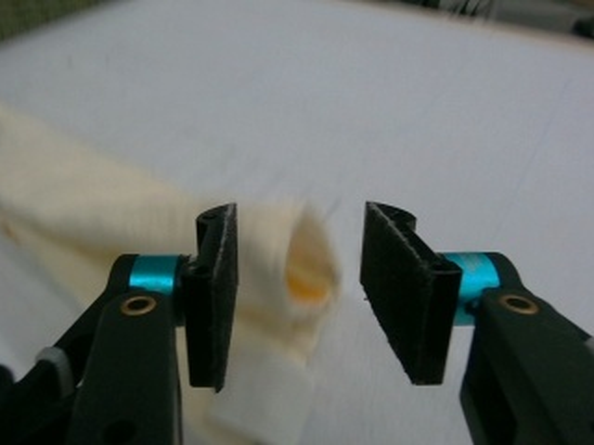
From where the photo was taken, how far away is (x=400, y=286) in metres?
0.09

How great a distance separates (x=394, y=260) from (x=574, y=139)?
227mm

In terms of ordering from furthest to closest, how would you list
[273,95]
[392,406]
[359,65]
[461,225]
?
1. [359,65]
2. [273,95]
3. [461,225]
4. [392,406]

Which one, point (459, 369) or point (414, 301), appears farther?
point (459, 369)

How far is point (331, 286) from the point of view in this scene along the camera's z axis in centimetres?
17.5

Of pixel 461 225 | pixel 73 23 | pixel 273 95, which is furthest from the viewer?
pixel 73 23

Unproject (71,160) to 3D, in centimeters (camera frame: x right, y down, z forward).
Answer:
(-13.7, -3.8, 23.2)

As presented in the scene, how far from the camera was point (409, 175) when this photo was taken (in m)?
0.23

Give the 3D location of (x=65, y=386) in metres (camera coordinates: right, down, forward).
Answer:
(-0.036, 0.026, 0.059)

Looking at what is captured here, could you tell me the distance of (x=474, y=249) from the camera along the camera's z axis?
0.648 ft

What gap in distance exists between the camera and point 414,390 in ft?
0.50

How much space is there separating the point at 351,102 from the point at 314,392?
0.655 ft

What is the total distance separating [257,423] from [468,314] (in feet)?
0.32

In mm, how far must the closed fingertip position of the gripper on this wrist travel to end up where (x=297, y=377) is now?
67

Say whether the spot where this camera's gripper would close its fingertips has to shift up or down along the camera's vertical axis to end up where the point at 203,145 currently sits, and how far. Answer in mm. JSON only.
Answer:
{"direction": "up", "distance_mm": 55}

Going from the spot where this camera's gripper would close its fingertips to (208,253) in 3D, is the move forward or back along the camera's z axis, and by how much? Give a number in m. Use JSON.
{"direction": "back", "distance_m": 0.036}

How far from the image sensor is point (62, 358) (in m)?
0.06

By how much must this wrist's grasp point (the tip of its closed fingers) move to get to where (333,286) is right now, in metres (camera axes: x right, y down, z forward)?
(0.017, 0.021, 0.062)

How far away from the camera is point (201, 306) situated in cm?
7.0

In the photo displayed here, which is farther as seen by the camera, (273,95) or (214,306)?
(273,95)

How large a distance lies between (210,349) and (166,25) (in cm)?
39.5

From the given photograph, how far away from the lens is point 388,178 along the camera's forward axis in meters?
0.23

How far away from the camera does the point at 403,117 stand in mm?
271

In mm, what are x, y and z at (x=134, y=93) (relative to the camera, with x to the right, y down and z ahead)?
(-123, -98, 295)

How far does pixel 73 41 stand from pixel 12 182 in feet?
0.69

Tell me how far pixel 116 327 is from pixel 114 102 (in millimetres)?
271

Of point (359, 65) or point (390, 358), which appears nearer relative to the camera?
point (390, 358)
